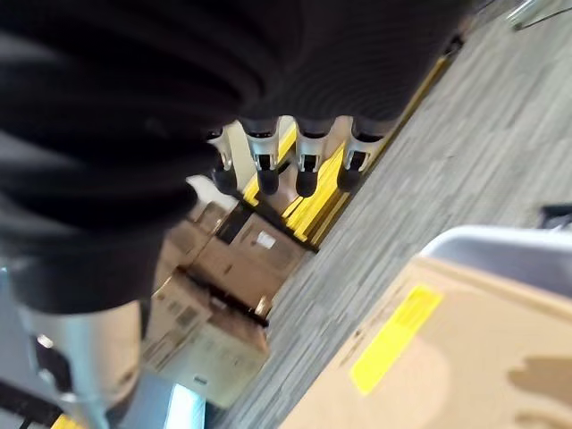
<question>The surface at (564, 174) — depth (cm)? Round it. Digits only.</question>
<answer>78</answer>
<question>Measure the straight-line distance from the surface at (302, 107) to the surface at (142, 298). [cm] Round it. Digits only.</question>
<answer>8</answer>
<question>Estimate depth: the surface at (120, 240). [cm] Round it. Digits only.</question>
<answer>6</answer>
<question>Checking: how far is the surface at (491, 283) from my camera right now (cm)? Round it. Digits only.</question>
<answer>25</answer>
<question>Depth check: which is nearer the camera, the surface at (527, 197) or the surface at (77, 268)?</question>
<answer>surface at (77, 268)</answer>
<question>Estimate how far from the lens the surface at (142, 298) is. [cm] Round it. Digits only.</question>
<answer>9</answer>
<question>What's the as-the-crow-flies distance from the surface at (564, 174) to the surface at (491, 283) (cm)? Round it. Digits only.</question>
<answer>84</answer>
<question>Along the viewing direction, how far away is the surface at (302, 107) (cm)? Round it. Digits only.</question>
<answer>9</answer>
